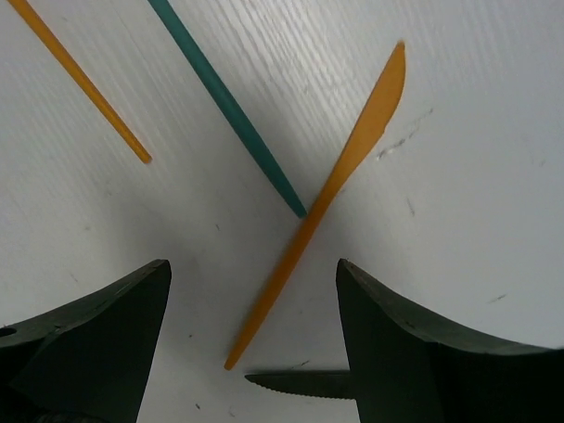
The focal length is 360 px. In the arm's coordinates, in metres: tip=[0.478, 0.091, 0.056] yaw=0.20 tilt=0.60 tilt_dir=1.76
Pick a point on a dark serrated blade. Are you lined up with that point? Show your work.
Dark serrated blade: at (295, 382)
Spot straight below the gripper: (254, 237)
Error right in the picture ≈ 0.023 m
Error up in the picture ≈ -0.091 m
Picture right, in the arm's axes = (cos(yaw), sin(yaw)) = (cos(0.20), sin(0.20)) = (0.980, 0.199)
Picture up, in the arm's axes = (-sin(yaw), cos(yaw)) = (-0.199, 0.980)
Move = error right · picture right + error up · picture up = 0.023 · (0.980, 0.199) + (-0.091) · (-0.199, 0.980) = (0.041, -0.085) m
New position = tip + move = (0.478, 0.091) + (0.041, -0.085) = (0.519, 0.006) m
Length of the move = √(0.041² + (-0.085)²) = 0.094 m
Lined up (within 0.02 m)? 0.094 ≥ 0.02, so no
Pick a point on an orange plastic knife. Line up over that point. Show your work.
Orange plastic knife: at (341, 176)
Spot straight below the gripper: (254, 237)
Error right in the picture ≈ 0.042 m
Error up in the picture ≈ 0.032 m
Picture right, in the arm's axes = (cos(yaw), sin(yaw)) = (cos(0.20), sin(0.20)) = (0.980, 0.199)
Picture up, in the arm's axes = (-sin(yaw), cos(yaw)) = (-0.199, 0.980)
Move = error right · picture right + error up · picture up = 0.042 · (0.980, 0.199) + 0.032 · (-0.199, 0.980) = (0.035, 0.040) m
New position = tip + move = (0.478, 0.091) + (0.035, 0.040) = (0.513, 0.131) m
Length of the move = √(0.035² + 0.040²) = 0.053 m
Lined up to begin with (within 0.02 m)? 0.053 ≥ 0.02, so no
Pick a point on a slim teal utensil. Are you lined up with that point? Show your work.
Slim teal utensil: at (230, 111)
Spot straight below the gripper: (254, 237)
Error right in the picture ≈ -0.011 m
Error up in the picture ≈ 0.061 m
Picture right, in the arm's axes = (cos(yaw), sin(yaw)) = (cos(0.20), sin(0.20)) = (0.980, 0.199)
Picture up, in the arm's axes = (-sin(yaw), cos(yaw)) = (-0.199, 0.980)
Move = error right · picture right + error up · picture up = -0.011 · (0.980, 0.199) + 0.061 · (-0.199, 0.980) = (-0.023, 0.058) m
New position = tip + move = (0.478, 0.091) + (-0.023, 0.058) = (0.455, 0.149) m
Length of the move = √((-0.023)² + 0.058²) = 0.062 m
Lined up (within 0.02 m)? 0.062 ≥ 0.02, so no
